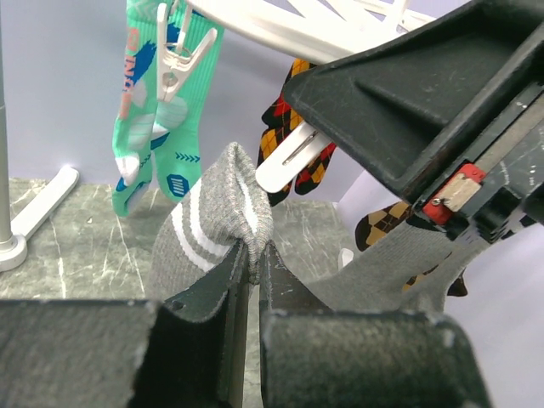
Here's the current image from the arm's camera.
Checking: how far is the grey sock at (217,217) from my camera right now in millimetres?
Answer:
Looks like 151mm.
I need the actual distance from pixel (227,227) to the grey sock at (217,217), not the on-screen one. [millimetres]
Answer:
About 8mm apart.
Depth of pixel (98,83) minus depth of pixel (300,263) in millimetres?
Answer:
Approximately -220mm.
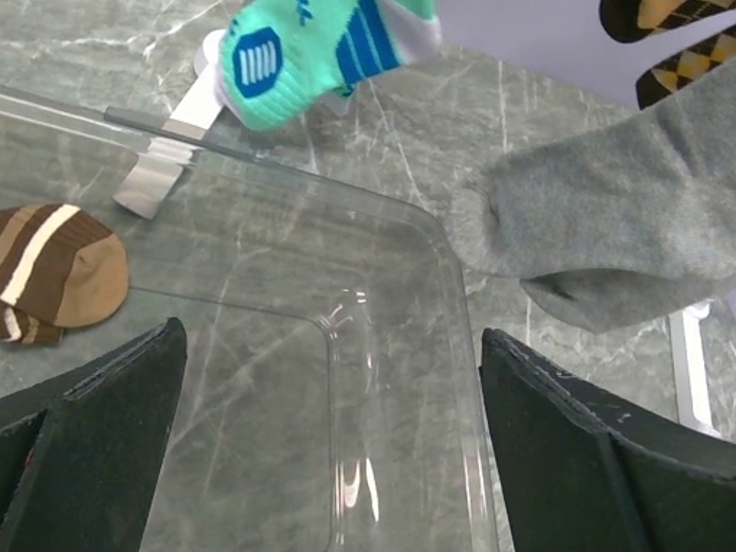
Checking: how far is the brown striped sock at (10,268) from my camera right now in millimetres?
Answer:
Looks like 328mm.
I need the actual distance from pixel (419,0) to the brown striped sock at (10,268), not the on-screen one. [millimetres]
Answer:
About 280mm apart.
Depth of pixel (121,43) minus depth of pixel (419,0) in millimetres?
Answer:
Approximately 172mm.
